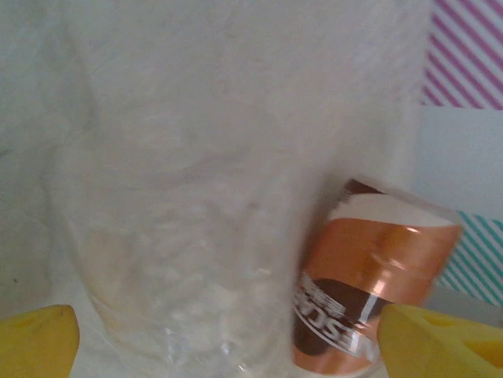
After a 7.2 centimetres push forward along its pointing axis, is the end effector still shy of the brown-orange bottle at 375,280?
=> no
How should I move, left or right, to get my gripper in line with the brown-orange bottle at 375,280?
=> right
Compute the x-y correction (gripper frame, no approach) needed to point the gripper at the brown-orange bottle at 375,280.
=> right: 6.5 centimetres, down: 2.5 centimetres
